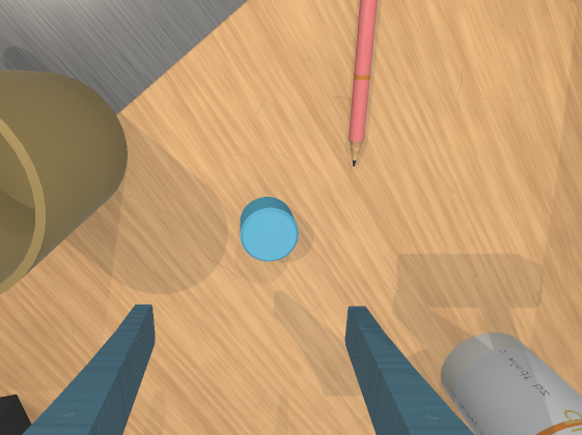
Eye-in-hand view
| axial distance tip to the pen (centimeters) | 8 |
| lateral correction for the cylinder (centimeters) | 1 right |
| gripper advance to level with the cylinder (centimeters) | 7 |
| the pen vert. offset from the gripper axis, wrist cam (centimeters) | 9 up |
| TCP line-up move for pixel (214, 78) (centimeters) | 2 left and 8 up |
